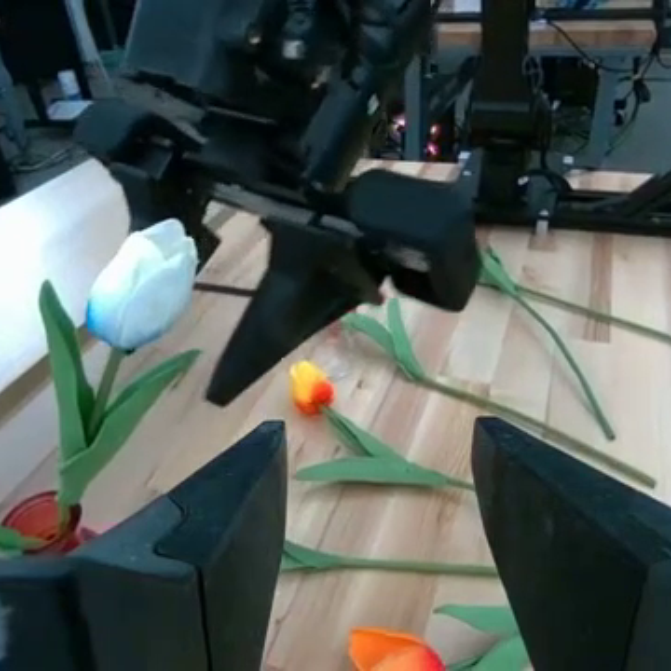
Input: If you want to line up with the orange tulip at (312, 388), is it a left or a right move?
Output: The answer is left.
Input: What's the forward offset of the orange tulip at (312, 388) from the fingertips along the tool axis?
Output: I'd say 32.2 centimeters.
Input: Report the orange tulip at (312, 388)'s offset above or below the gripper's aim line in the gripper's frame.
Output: It's 13.5 centimeters down in the gripper's frame.
